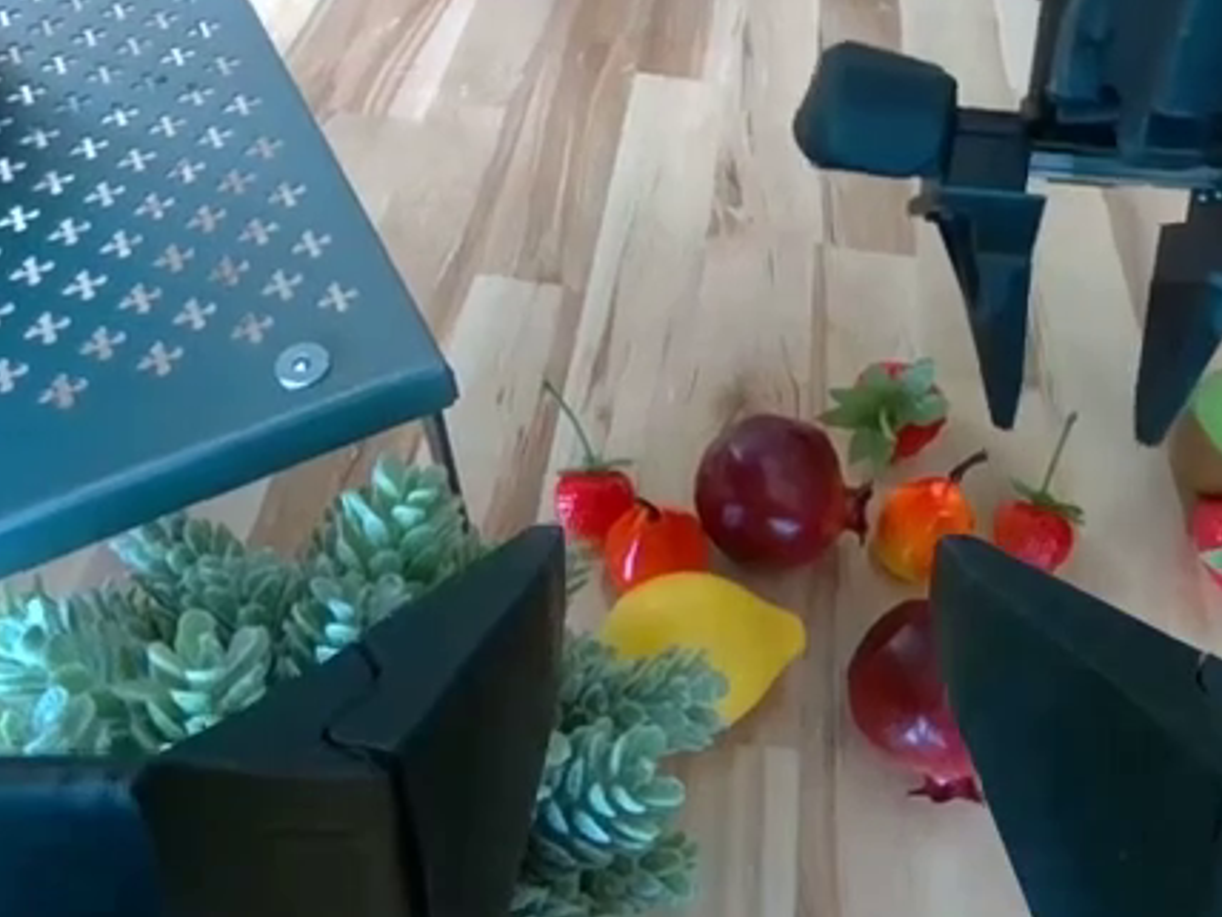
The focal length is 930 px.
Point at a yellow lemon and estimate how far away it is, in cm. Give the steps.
Pixel: (683, 609)
Opposite edges: (638, 588), (776, 679)
Size in pixels = √((776 - 638)² + (679 - 588)²) = 165 px
Actual size ≈ 4.7 cm
Depth = focal length · actual size / size in pixels = 930 · 4.7 / 165 = 26.5 cm
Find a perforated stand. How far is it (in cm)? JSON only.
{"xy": [87, 321], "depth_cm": 17.0}
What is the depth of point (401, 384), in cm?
16.8
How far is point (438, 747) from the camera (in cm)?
6.3
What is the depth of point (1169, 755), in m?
0.064
